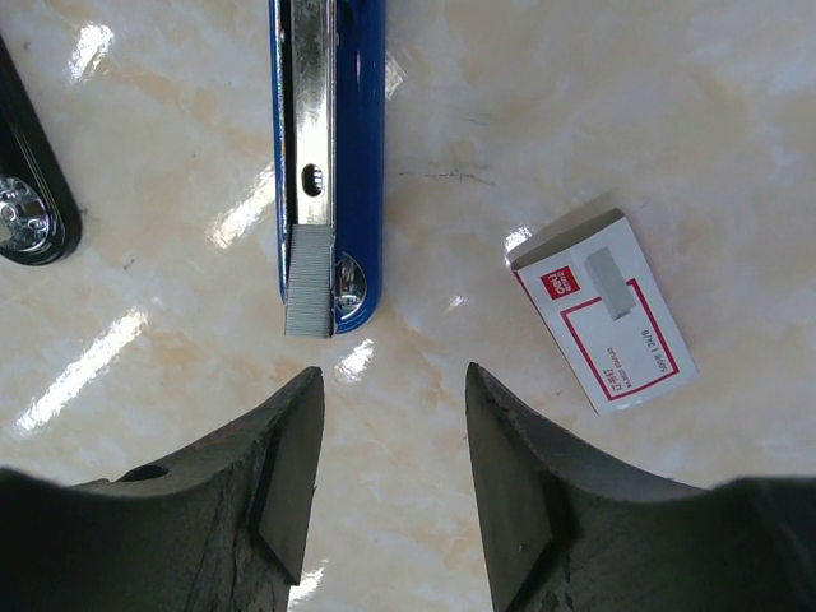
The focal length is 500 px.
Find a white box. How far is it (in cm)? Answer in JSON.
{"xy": [588, 281], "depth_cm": 16.6}
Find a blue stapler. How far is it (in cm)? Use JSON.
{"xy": [327, 41], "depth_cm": 12.9}
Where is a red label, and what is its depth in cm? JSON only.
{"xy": [559, 283], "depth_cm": 16.8}
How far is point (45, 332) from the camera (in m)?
0.205
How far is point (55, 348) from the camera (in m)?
0.208
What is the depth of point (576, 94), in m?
0.156
